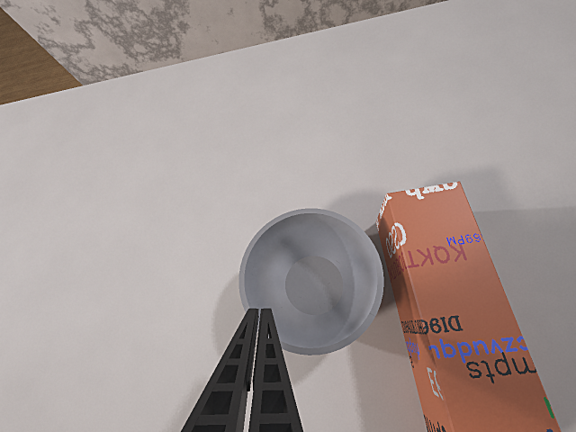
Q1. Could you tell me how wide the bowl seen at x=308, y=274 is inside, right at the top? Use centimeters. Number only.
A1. 7.5

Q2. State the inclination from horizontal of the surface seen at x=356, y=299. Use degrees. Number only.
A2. 55

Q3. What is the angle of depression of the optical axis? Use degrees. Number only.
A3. 66

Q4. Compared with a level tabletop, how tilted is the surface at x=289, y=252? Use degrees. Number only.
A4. 49

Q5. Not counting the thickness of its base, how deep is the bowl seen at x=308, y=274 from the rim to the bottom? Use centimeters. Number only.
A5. 3.8

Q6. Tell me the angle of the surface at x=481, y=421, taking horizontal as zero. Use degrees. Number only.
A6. 0

